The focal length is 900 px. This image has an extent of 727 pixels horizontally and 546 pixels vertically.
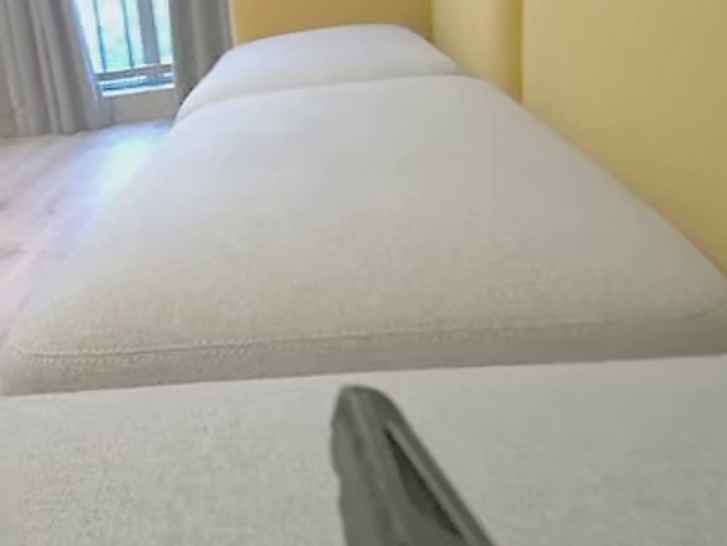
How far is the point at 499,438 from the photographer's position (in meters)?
0.41

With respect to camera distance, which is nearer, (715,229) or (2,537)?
(2,537)

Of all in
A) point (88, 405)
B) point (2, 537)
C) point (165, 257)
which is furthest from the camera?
point (165, 257)

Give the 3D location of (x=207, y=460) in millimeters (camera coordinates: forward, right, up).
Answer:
(386, -67, -82)

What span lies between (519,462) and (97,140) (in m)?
3.30

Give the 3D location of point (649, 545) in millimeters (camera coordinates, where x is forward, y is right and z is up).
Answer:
(330, 95, -93)

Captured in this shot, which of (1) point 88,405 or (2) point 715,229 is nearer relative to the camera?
(1) point 88,405

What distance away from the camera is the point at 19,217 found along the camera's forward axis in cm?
241.3

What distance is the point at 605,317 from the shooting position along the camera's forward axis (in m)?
0.66

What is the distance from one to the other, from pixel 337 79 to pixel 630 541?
1446 millimetres

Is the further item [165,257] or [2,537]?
[165,257]

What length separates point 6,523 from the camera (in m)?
0.34

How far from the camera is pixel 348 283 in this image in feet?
2.25

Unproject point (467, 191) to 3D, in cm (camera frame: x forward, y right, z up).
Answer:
(87.5, 8.9, 7.3)

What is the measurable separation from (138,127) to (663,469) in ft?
11.60

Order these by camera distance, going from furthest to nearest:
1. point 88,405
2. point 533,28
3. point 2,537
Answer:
point 533,28 → point 88,405 → point 2,537

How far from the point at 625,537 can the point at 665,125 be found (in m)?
0.66

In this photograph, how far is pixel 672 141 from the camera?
909 mm

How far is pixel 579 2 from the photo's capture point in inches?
49.79

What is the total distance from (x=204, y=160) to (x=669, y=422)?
0.77 meters

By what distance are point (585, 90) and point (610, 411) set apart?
86.5cm

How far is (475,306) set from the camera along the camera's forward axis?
0.66 meters

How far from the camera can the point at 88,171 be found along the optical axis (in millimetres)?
2919
